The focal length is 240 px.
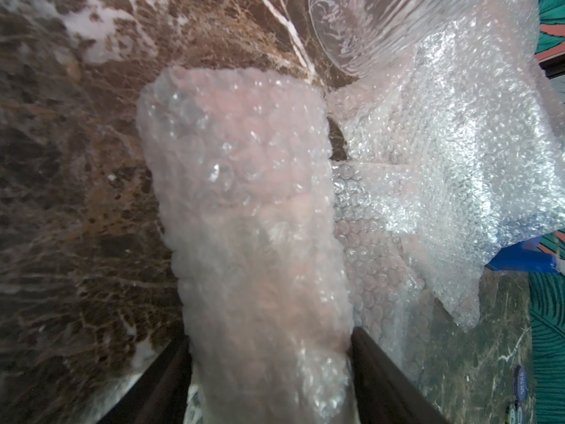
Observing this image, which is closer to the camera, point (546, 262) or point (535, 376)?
point (546, 262)

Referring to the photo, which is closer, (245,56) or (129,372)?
(129,372)

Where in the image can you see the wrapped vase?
(248,220)

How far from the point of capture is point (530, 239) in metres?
0.307

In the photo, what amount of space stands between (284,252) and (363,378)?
0.049 meters

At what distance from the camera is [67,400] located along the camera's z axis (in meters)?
0.086

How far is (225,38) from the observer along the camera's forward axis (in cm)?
12.9

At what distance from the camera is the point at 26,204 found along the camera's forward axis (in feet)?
0.264

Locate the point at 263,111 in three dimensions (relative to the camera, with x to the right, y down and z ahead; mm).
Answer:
(-6, -32, 79)

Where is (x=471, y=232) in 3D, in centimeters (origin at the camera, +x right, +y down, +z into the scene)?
(22.5, 2.3, 29.7)

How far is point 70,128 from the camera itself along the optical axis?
8.8 cm

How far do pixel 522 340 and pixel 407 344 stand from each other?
1.310 ft

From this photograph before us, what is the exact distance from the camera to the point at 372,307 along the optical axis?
0.198 m

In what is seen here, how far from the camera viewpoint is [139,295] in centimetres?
10.1

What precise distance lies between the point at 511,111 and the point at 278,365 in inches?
12.18

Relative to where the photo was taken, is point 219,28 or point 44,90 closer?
point 44,90

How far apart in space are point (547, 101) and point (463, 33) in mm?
104

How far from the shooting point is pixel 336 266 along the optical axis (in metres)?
0.090
